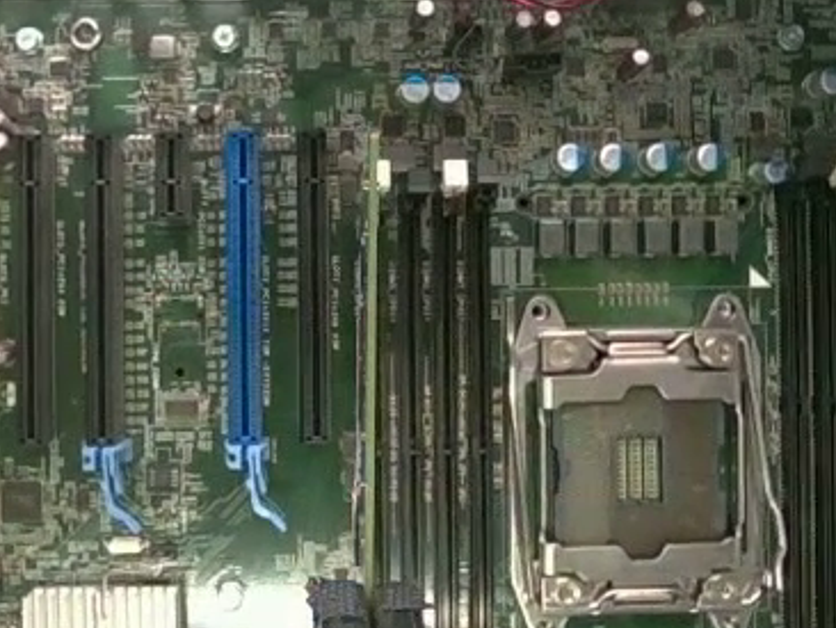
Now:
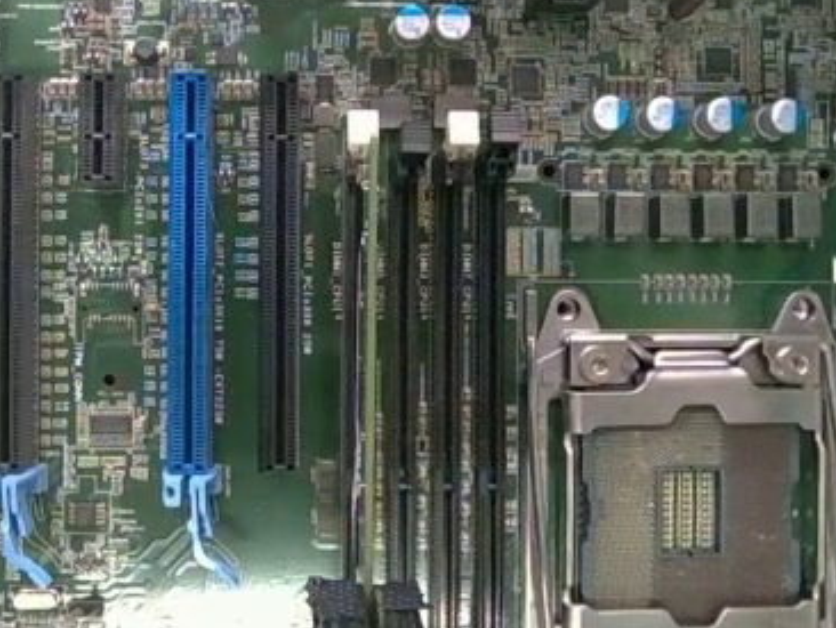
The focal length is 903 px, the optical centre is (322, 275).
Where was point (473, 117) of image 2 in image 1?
[464, 164]
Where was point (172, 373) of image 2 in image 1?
[230, 366]
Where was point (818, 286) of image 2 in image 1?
[738, 290]
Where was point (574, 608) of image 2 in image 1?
[548, 546]
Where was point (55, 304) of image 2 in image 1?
[137, 313]
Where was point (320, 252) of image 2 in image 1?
[345, 269]
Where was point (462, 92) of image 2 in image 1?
[454, 141]
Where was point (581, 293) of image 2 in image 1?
[550, 298]
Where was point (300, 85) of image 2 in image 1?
[327, 138]
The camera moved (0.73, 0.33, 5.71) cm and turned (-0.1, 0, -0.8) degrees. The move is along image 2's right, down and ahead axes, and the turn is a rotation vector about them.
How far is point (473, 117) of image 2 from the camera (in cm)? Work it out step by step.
Same point in image 1: (464, 164)
Lens distortion: small
Corrected for the turn = (464, 164) rotated by (0.1, 0, 0.8) degrees = (466, 164)
Disparity in y = 164 - 117 = 47 px
Pixels from centre = 164 - 275 = -111 px
Depth = (focal length * move down - pixels from centre * move ahead) / disparity = (903 * 0.33 - (-111) * 5.71) / 47 = (297.99 - (-633.81)) / 47 = 931.8 / 47 = 19.8 cm
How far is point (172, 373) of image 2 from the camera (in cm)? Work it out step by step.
Same point in image 1: (230, 366)
Lens distortion: small
Corrected for the turn = (230, 366) rotated by (0.1, 0, 0.8) degrees = (229, 363)
Disparity in x = 229 - 172 = 57 px
Pixels from centre = 229 - 322 = -93 px
Depth = (focal length * move right - pixels from centre * move ahead) / disparity = (903 * 0.73 - (-93) * 5.71) / 57 = (659.19 - (-531.03)) / 57 = 1190.22 / 57 = 20.9 cm
